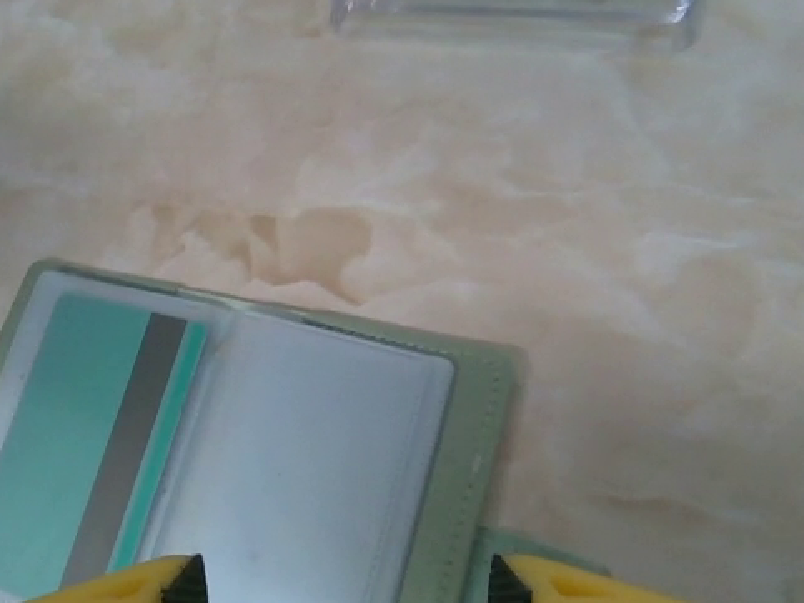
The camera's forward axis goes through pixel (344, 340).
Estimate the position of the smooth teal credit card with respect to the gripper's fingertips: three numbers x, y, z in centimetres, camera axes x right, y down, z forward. (-8.2, -0.8, 9.4)
